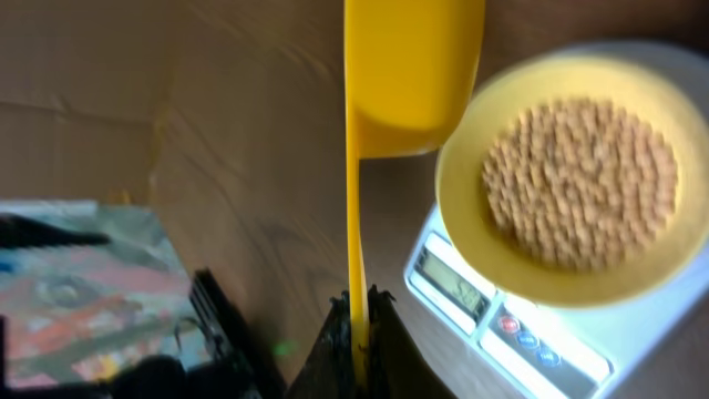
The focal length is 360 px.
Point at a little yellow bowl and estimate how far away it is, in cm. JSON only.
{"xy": [596, 77], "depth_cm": 16.5}
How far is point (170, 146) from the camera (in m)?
0.770
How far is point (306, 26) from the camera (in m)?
0.440
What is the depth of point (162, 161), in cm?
80.3
